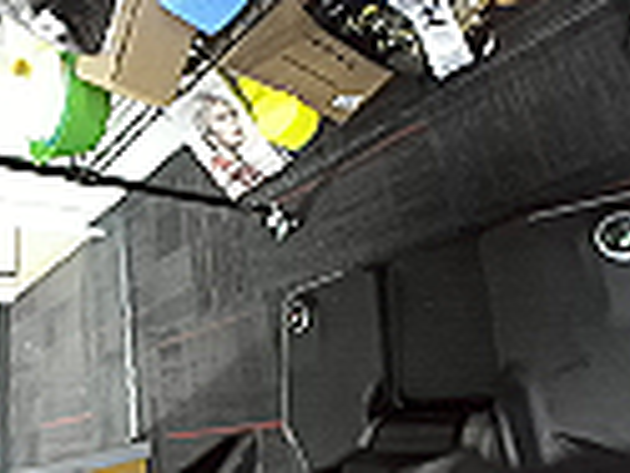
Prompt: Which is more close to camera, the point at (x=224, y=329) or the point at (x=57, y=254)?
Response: the point at (x=224, y=329)

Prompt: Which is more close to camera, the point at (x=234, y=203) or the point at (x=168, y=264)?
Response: the point at (x=234, y=203)

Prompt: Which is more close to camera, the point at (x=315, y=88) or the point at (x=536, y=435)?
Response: the point at (x=536, y=435)

